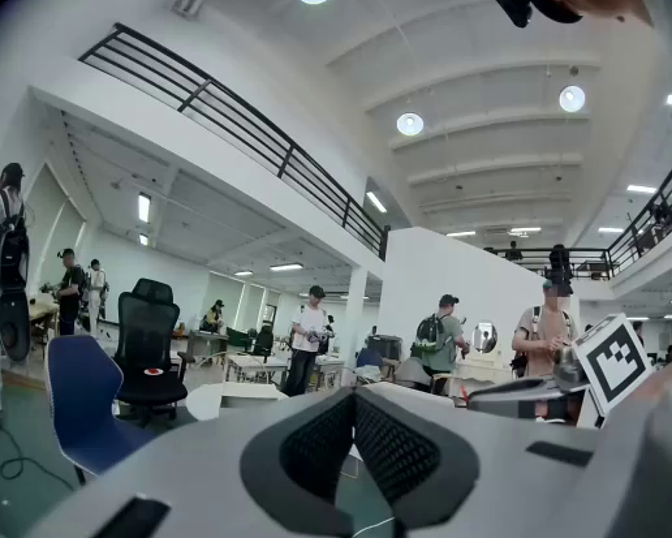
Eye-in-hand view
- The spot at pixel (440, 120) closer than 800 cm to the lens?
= Yes
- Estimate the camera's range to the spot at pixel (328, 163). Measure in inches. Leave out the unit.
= 145.4
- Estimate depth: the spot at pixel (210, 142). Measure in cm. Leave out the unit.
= 179.1
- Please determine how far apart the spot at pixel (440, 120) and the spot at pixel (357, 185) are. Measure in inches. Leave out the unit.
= 106.7
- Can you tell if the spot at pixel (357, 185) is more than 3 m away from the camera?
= Yes
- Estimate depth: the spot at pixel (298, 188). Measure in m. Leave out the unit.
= 3.045
